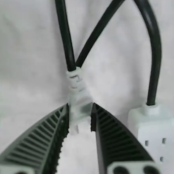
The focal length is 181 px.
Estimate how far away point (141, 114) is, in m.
0.134
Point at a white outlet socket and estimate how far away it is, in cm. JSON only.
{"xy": [152, 123], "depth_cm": 12.7}
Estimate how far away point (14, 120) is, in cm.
15.7
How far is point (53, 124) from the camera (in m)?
0.106
